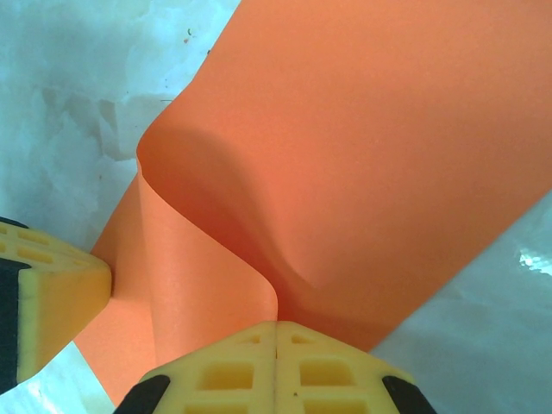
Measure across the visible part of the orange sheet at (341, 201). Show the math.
Actual size ~ 12.4 cm
Opposite edges: (122, 201), (535, 201)
Size in pixels = 535 - 122 = 413 px
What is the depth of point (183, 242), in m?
0.10
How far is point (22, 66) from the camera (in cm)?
14.7
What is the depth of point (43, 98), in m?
0.14
